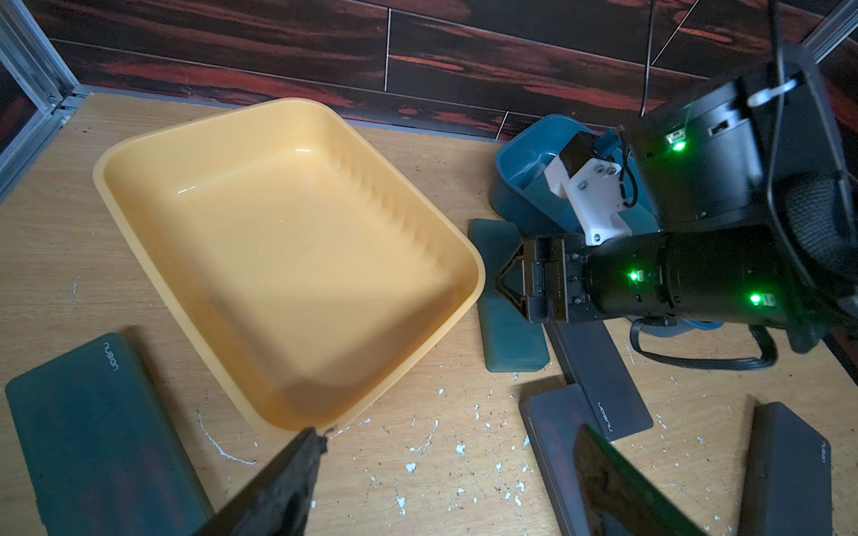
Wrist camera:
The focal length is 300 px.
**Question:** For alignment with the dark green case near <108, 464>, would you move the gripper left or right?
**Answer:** left

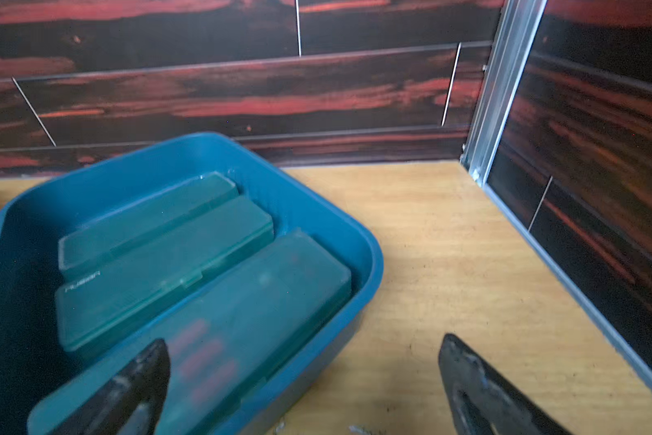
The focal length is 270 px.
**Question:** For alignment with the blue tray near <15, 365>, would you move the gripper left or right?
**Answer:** left

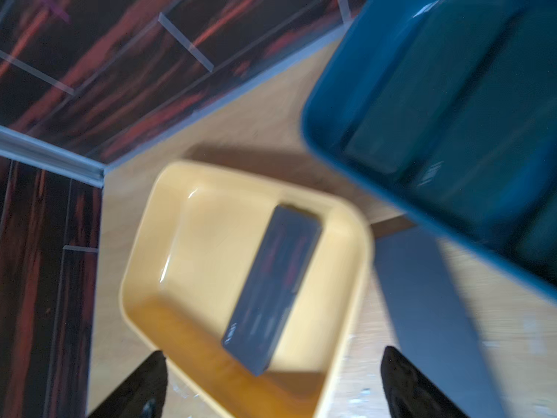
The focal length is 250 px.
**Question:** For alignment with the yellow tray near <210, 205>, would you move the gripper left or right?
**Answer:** left

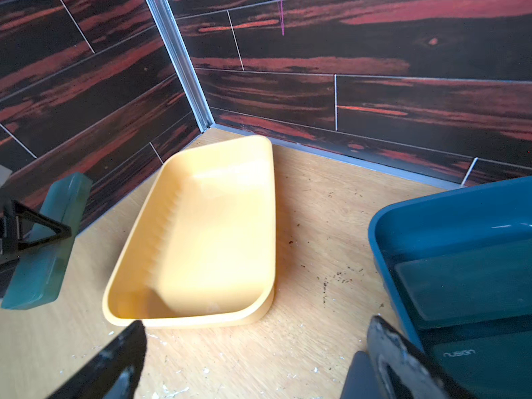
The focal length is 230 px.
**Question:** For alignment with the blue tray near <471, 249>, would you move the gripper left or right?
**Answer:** right

